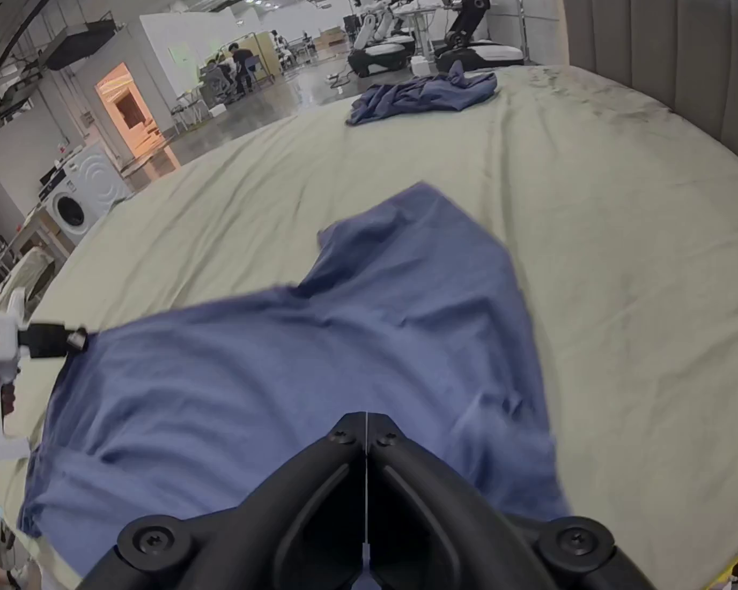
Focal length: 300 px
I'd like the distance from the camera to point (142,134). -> It's 5328 mm away.
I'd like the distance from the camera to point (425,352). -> It's 220 mm away.
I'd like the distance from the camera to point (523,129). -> It's 425 mm away.
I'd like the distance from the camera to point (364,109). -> It's 604 mm away.
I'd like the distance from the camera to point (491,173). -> It's 354 mm away.
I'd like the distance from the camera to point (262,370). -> It's 247 mm away.
